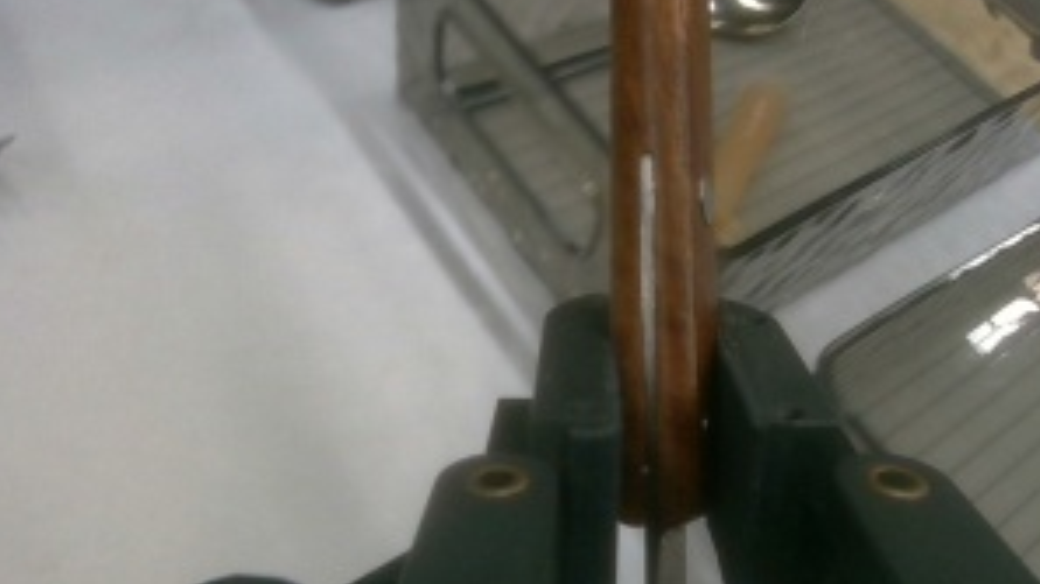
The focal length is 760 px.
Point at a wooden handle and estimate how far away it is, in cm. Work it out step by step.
Location: (663, 260)
Edge pixels: (613, 208), (700, 206)
Span in pixels = sqrt((700 - 613)^2 + (208 - 206)^2) = 87 px
True span: about 1.0 cm
Depth = focal length * true span / span in pixels = 760 * 1.0 / 87 = 8.7 cm
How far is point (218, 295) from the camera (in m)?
0.227
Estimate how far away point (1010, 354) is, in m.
0.275
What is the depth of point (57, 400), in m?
0.201
